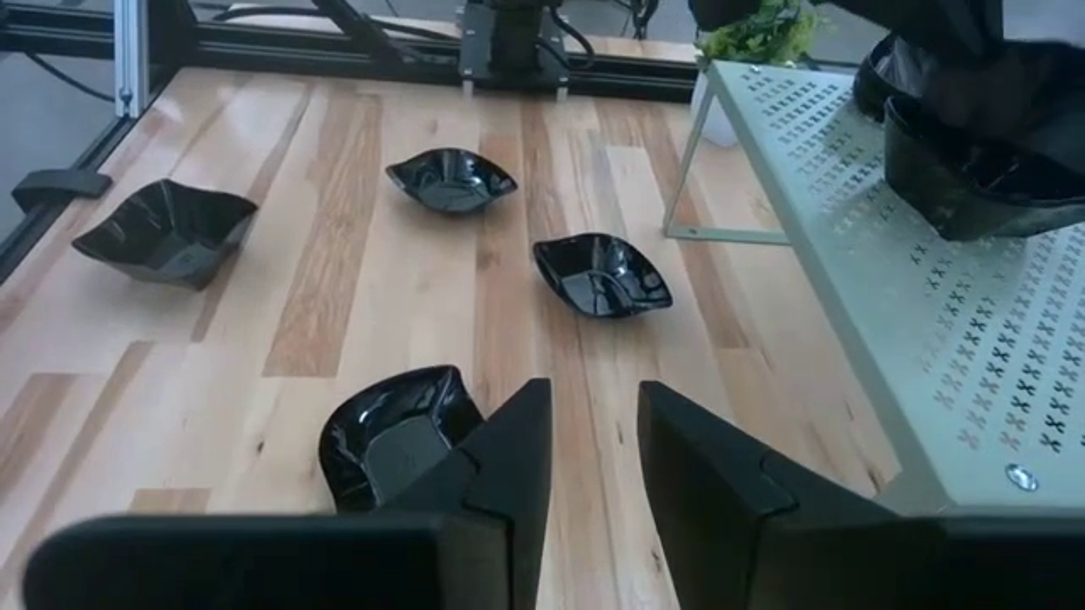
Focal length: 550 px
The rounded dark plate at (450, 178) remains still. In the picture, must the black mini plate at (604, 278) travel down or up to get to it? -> up
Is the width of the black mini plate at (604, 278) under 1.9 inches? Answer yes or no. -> No
